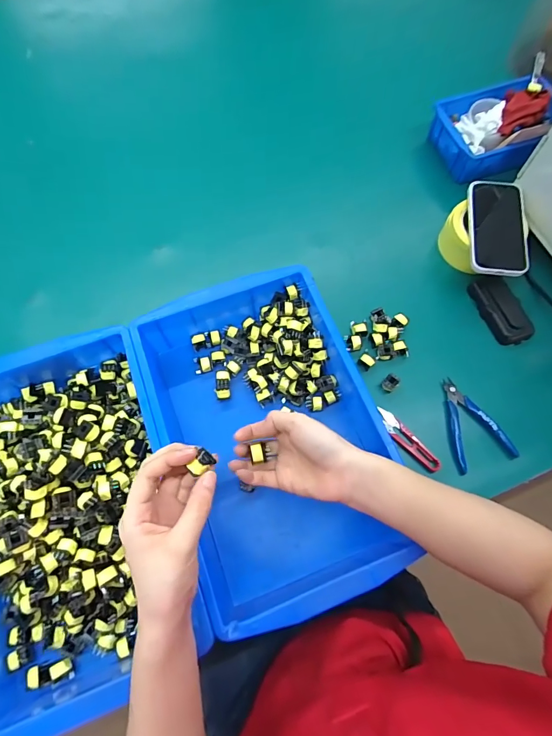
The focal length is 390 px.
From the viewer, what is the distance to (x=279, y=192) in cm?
73.5

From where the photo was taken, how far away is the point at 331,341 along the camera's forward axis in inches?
18.46

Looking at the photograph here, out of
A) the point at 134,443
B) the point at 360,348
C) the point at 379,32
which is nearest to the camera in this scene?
the point at 134,443

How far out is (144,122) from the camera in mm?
699

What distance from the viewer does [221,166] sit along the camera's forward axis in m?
0.72

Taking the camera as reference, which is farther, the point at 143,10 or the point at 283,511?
the point at 143,10

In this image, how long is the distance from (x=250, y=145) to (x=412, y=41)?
0.43 m

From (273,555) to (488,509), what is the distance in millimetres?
237

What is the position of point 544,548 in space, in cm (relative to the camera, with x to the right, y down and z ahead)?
(23.5, 15.8, 34.4)

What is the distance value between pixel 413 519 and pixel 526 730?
0.15m

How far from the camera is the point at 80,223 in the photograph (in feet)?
2.33

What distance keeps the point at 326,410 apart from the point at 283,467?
143 millimetres

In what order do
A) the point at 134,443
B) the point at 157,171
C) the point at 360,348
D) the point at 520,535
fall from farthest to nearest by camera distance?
the point at 157,171, the point at 360,348, the point at 134,443, the point at 520,535

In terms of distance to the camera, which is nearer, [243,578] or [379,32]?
[243,578]

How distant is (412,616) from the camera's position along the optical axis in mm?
510

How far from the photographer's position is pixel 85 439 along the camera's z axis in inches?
16.29

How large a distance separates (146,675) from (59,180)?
737mm

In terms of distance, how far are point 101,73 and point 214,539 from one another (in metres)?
0.80

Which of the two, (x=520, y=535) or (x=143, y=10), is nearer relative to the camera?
(x=520, y=535)

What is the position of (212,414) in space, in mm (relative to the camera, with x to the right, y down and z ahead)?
(-83, 60, 513)

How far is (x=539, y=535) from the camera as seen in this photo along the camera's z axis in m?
0.35

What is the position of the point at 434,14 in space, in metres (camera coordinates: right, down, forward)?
(0.316, -0.705, 0.783)

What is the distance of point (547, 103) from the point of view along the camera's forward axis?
561mm
